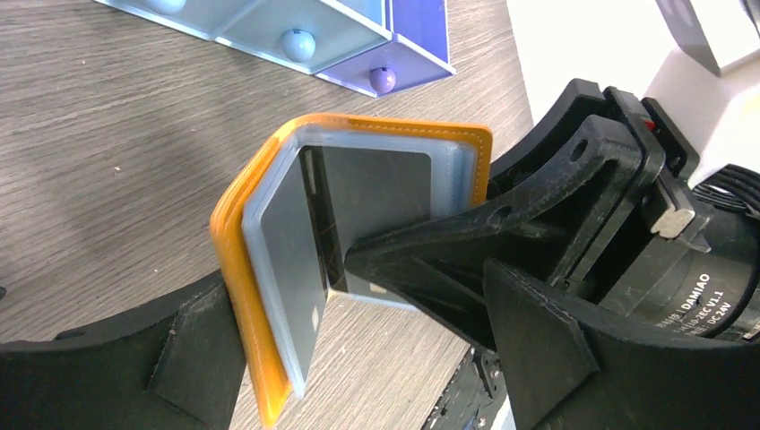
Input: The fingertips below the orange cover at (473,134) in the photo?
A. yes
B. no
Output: A
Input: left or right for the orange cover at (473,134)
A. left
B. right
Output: B
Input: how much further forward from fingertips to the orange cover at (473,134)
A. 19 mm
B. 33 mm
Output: B
